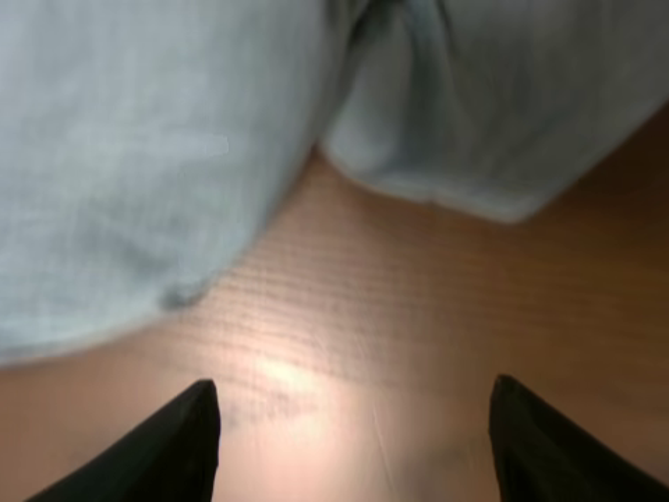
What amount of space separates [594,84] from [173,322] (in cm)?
17.1

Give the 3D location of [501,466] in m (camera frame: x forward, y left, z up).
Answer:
(0.087, -0.033, -0.042)

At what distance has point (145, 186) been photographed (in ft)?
0.540

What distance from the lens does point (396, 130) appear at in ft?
0.498

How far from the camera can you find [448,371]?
0.171 meters

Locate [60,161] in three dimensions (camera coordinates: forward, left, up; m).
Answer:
(0.166, 0.099, 0.032)

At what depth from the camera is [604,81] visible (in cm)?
14.2

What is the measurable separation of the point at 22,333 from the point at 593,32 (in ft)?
0.772

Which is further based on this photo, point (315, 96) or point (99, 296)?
point (99, 296)

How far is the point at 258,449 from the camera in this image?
7.39 inches

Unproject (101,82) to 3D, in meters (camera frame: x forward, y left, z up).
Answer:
(0.158, 0.080, 0.058)

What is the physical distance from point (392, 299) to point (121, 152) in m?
0.110

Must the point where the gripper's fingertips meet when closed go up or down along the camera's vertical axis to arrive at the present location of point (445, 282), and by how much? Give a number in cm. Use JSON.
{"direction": "up", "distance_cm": 2.3}

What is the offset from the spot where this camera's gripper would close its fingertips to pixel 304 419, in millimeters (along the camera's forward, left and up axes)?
(87, 15, -33)

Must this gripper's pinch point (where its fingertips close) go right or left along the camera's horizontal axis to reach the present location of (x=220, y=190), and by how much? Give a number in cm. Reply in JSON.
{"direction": "left", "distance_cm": 4.4}

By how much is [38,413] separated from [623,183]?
9.64 inches

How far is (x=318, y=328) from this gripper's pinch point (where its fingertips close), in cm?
7.8

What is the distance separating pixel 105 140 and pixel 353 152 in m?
0.088

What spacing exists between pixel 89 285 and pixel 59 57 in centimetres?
8.2

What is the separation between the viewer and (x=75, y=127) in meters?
0.162

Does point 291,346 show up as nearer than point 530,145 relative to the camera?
No

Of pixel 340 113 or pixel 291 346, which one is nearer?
pixel 340 113

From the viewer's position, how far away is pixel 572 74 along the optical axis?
0.467 feet

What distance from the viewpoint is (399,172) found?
15.5cm

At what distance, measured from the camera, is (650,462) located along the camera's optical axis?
172mm
